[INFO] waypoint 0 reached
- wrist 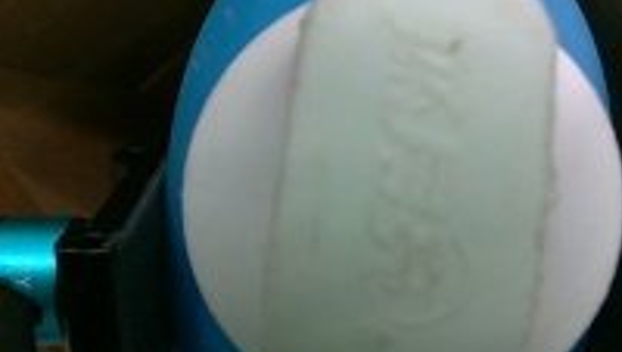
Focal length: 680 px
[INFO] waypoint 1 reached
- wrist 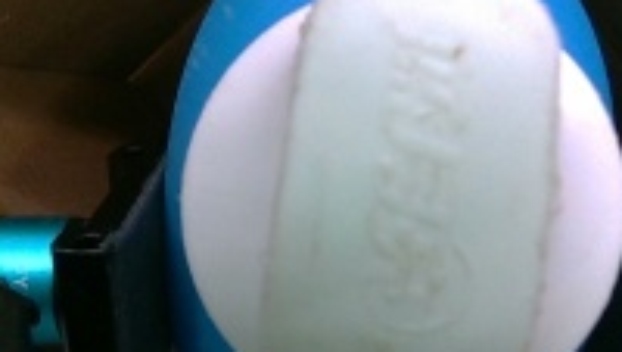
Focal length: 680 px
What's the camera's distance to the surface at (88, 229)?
3 inches
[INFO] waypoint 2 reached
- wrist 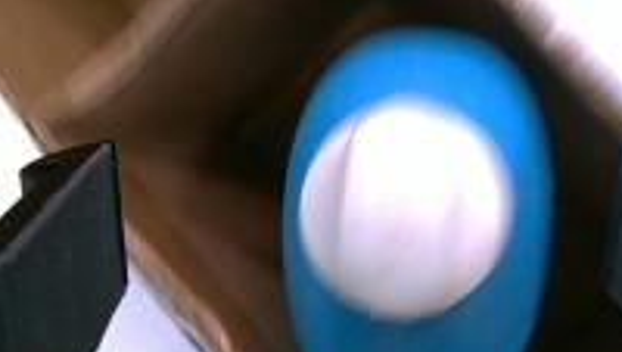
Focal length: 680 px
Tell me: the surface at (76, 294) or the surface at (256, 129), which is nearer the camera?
The surface at (76, 294)
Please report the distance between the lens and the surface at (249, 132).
12 inches
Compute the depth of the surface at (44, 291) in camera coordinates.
3 inches
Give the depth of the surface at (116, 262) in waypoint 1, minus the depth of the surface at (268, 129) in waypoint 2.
-9 inches
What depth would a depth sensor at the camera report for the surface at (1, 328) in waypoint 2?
3 inches
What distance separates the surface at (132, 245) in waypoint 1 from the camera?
3 inches
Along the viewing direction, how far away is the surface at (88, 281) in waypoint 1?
3 inches
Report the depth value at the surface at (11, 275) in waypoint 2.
3 inches
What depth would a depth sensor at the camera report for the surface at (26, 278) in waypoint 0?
3 inches
